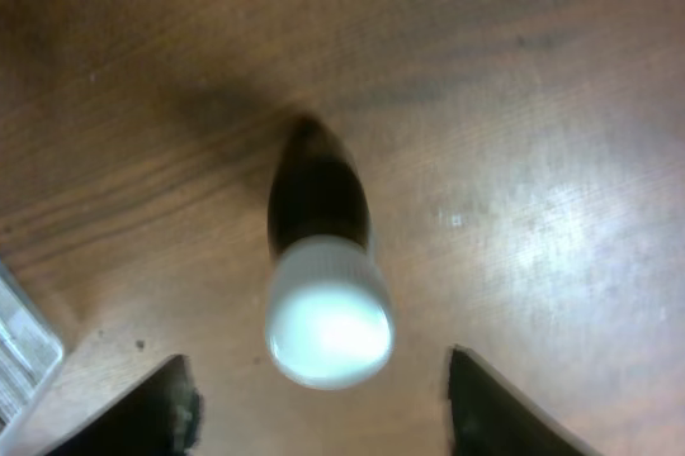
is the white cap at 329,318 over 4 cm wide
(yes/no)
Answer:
no
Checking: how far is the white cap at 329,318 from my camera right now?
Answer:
8.9 cm
